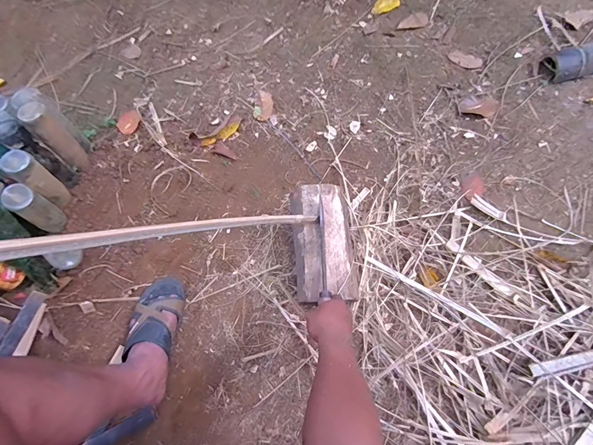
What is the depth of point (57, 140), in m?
0.807
